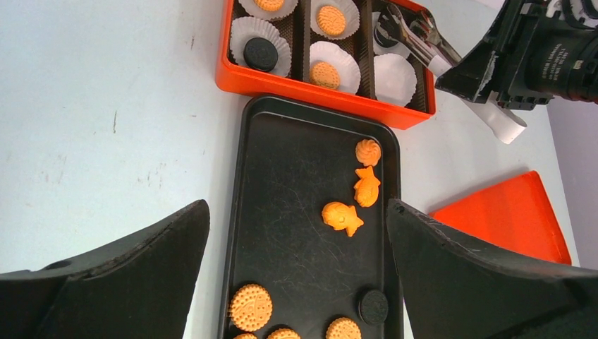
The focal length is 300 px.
Is the orange box located at x=242, y=80 farther than 300 millimeters from the gripper's fingertips by straight-line distance? Reply YES or NO.

NO

Can you tell me whether moving the gripper 36 millimeters forward would bring its fingertips beyond the orange cookie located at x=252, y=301? Reply YES or NO.

YES

Is the orange cookie placed to the right of the hand? Reply YES or NO.

NO

To reach the orange box located at x=242, y=80 in this image, which way should the tray located at x=316, y=266 go vertically?

up

To line up with the tray located at x=316, y=266, should the gripper head left or head right?

right

